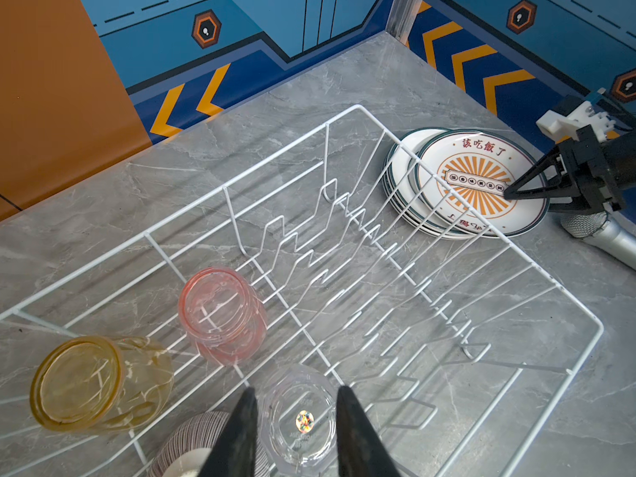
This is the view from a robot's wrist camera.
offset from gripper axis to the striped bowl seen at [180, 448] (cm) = left 9.8; down 16.8
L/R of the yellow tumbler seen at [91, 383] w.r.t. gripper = left
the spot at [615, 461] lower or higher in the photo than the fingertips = lower
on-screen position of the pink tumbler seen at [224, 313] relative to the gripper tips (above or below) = above
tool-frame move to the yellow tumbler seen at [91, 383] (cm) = left 15.5; down 9.9; forward 8.8
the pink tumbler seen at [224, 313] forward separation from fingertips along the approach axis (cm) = 13.0
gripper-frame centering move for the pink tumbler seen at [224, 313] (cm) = left 6.1; down 7.1
